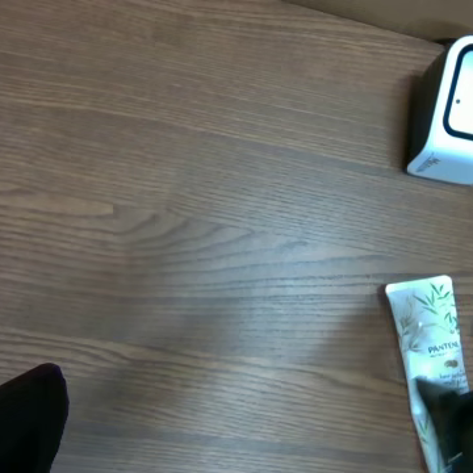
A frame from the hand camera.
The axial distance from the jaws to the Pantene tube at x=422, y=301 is 29.5 cm.
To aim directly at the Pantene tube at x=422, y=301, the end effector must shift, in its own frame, down.
